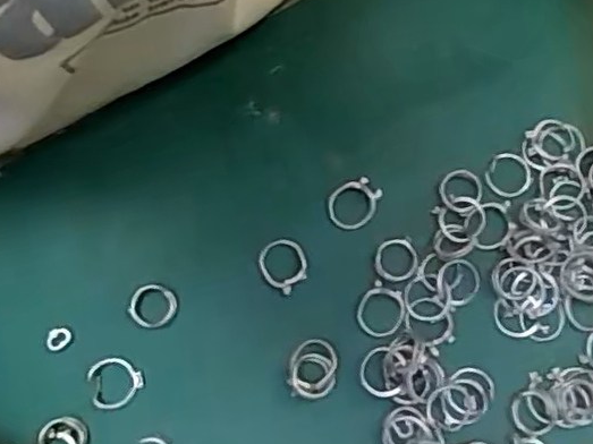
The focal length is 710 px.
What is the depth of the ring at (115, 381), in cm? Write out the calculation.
Opposite edges: (87, 383), (145, 383)
Actual span: about 2.6 cm
Span in pixels = 145 - 87 = 58 px
Distance = focal length * actual span / span in pixels = 710 * 2.6 / 58 = 31.8 cm
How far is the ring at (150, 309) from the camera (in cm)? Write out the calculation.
Opposite edges: (127, 306), (179, 306)
Actual span: about 2.4 cm
Span in pixels = 179 - 127 = 52 px
Distance = focal length * actual span / span in pixels = 710 * 2.4 / 52 = 32.8 cm
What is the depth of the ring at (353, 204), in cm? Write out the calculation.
Opposite edges: (326, 202), (379, 202)
Actual span: about 2.5 cm
Span in pixels = 379 - 326 = 53 px
Distance = focal length * actual span / span in pixels = 710 * 2.5 / 53 = 33.5 cm
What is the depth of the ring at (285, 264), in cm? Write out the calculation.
Opposite edges: (284, 239), (285, 296)
Actual span: about 2.7 cm
Span in pixels = sqrt((285 - 284)^2 + (296 - 239)^2) = 57 px
Distance = focal length * actual span / span in pixels = 710 * 2.7 / 57 = 33.6 cm
